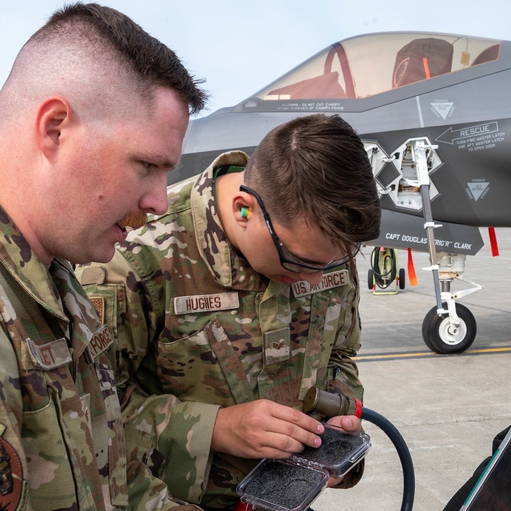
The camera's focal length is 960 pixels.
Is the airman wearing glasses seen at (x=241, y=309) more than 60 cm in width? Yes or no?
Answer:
no
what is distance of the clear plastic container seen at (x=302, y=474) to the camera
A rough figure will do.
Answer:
151 cm
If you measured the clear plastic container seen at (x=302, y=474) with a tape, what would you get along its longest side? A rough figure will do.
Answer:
21 cm
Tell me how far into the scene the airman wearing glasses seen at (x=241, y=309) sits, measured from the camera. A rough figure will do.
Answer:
172 cm
